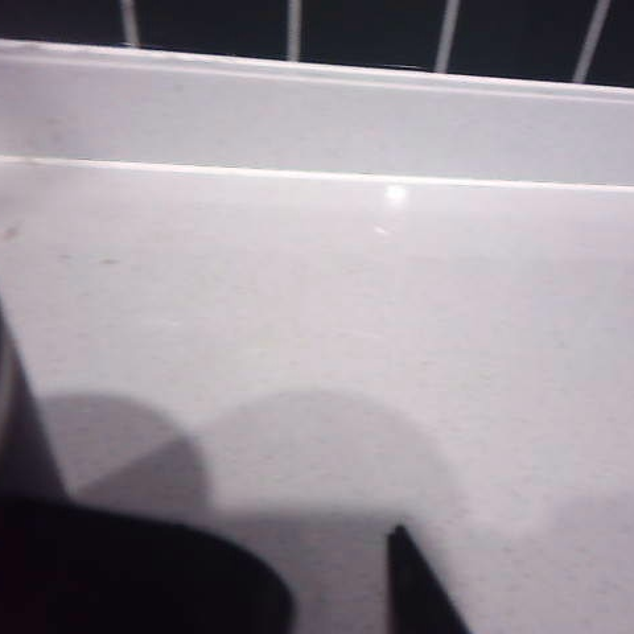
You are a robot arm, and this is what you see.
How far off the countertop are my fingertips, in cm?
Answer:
To bring its tips level with the countertop, the hand must descend 6.8 cm.
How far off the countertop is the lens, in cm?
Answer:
The lens's height over the countertop is 15.9 cm.
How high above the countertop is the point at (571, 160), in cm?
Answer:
Relative to the countertop, the height of the point at (571, 160) is 1.8 cm.
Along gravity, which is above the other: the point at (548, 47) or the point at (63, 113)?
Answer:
Of the point at (548, 47) and the point at (63, 113), the point at (548, 47) is higher.
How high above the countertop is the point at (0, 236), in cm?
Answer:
The point at (0, 236) is 0.0 cm above the countertop.
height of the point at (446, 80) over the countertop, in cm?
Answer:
Relative to the countertop, the height of the point at (446, 80) is 5.5 cm.
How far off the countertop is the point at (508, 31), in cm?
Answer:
The point at (508, 31) is 7.9 cm above the countertop.
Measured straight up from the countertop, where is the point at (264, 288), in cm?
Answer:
The point at (264, 288) is 0.0 cm above the countertop.
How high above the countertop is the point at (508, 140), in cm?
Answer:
The point at (508, 140) is 2.8 cm above the countertop.
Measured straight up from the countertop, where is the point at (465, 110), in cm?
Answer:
Relative to the countertop, the height of the point at (465, 110) is 4.3 cm.
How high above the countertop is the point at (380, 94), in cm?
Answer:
Relative to the countertop, the height of the point at (380, 94) is 4.8 cm.
